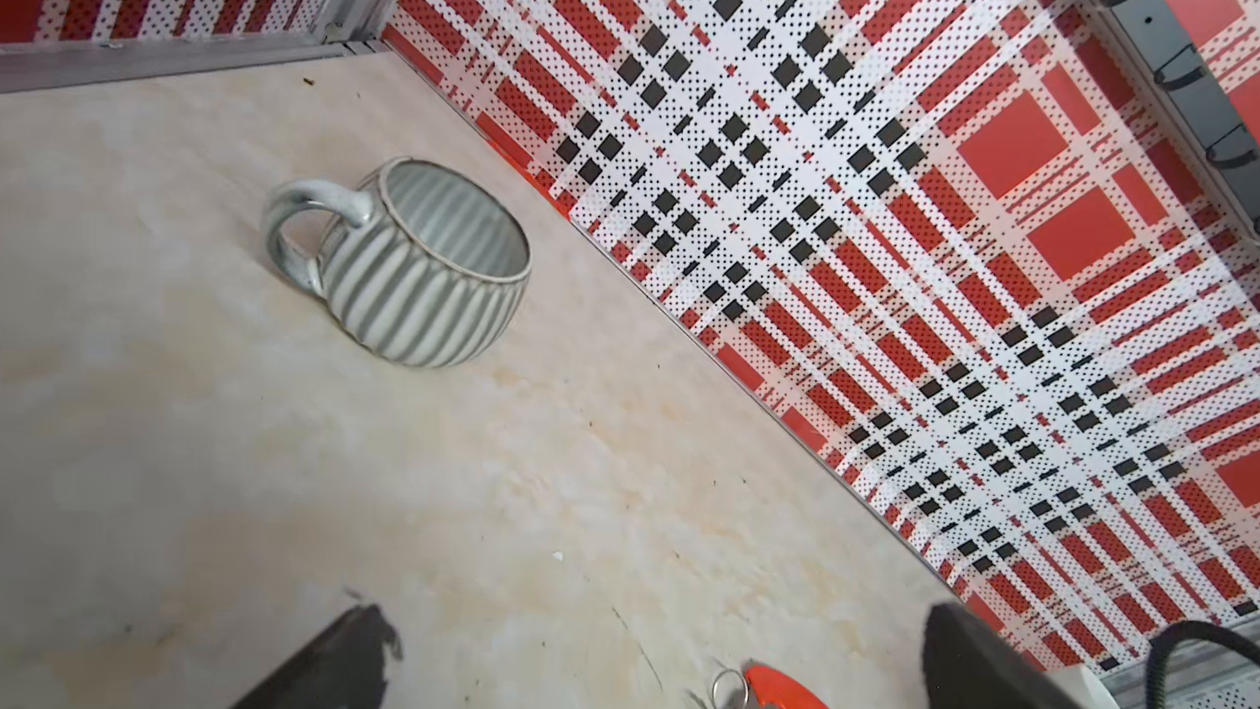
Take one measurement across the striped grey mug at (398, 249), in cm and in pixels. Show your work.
True size: about 10.1 cm
Edge pixels: (336, 318), (465, 177)
Size in pixels = sqrt((465 - 336)^2 + (318 - 177)^2) = 191 px
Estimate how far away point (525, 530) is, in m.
0.302
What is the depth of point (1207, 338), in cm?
57.7
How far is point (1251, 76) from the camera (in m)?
0.474
